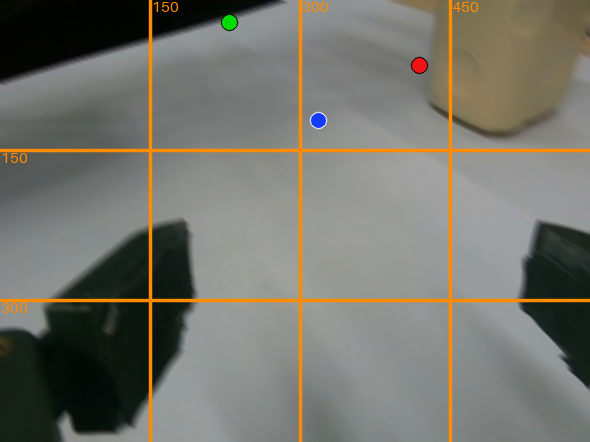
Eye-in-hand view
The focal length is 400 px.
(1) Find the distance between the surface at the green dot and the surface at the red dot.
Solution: Best guess: 29.0 centimeters.
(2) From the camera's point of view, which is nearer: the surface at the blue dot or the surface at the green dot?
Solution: The surface at the blue dot is nearer the lens.
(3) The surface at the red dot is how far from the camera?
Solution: That's 38.7 centimeters.
